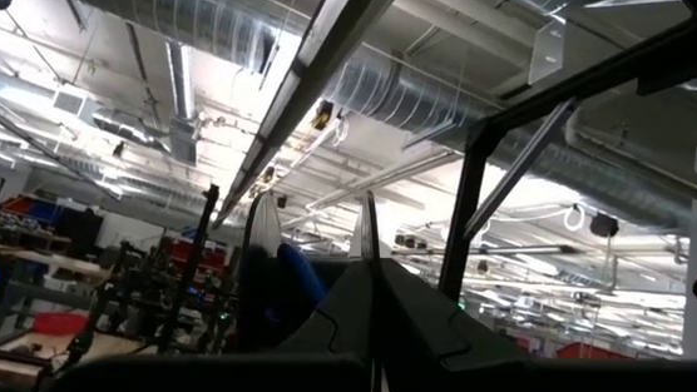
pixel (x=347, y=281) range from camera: 3.4 inches.
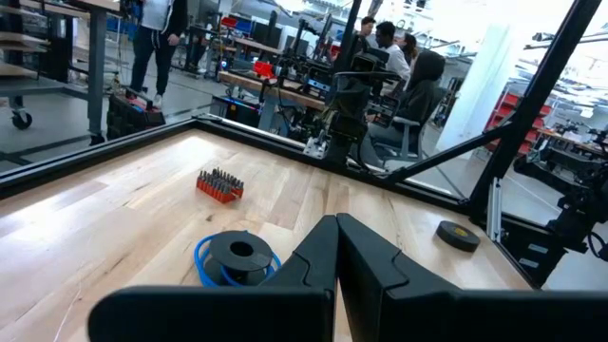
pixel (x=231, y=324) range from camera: 1.4 inches.
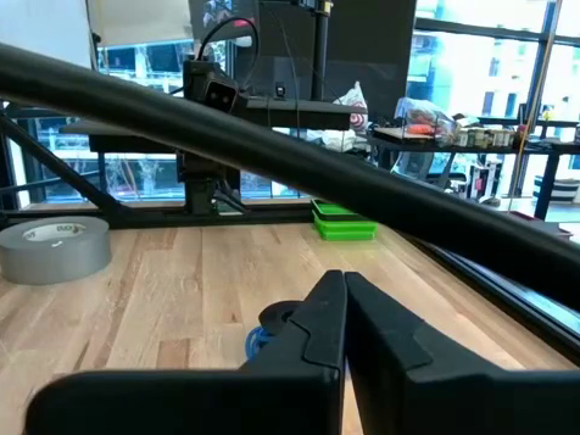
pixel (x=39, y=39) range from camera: 100.8 inches.
